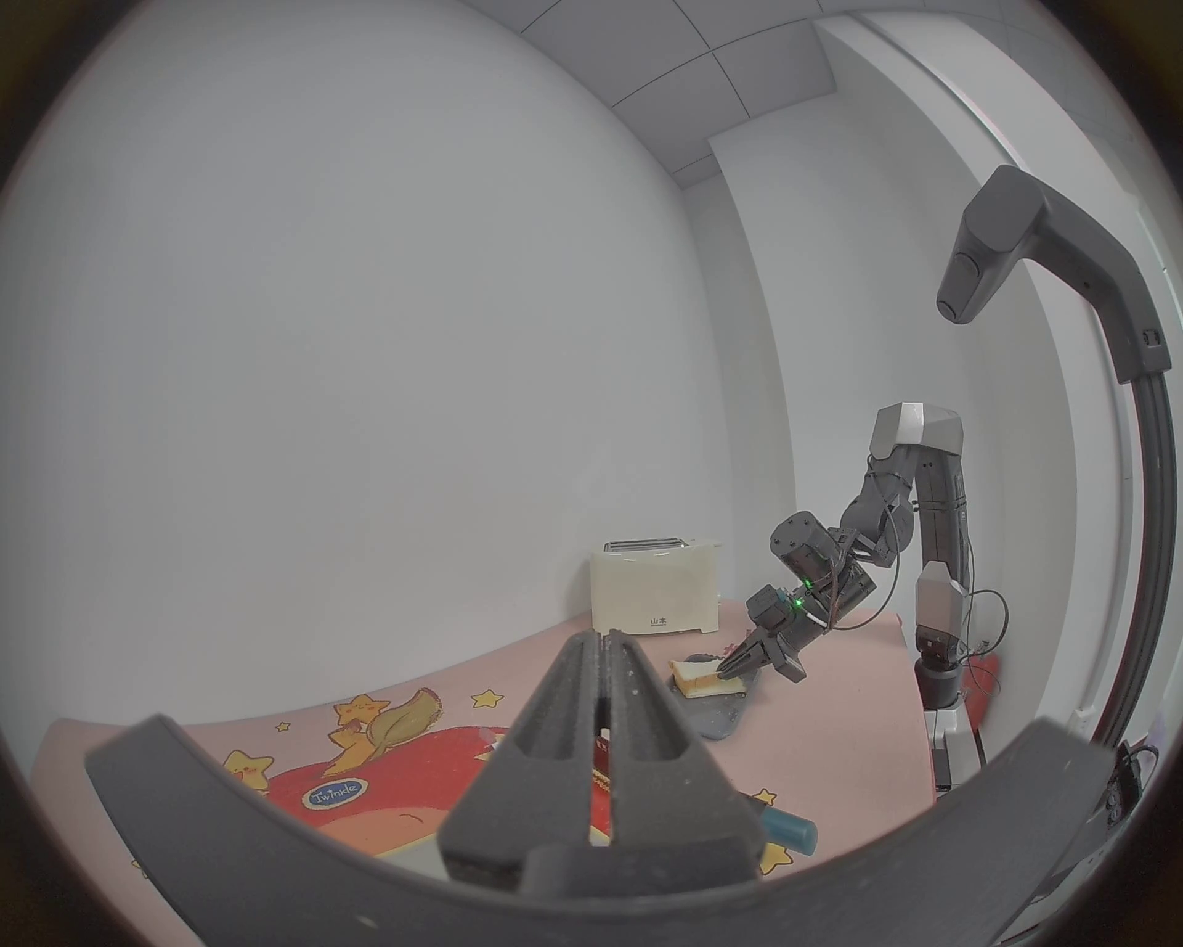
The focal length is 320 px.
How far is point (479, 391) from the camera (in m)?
0.53
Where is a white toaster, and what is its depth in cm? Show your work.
Position in the image: (650, 587)
Edges: (591, 588), (717, 584)
Apparent size = √((717 − 591)² + (588 − 584)²) = 126 px
Physical size ≈ 21.9 cm
Depth = focal length × physical size / apparent size = 320 × 21.9 / 126 = 55.6 cm
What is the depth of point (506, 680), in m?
0.40
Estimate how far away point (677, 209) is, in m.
1.47
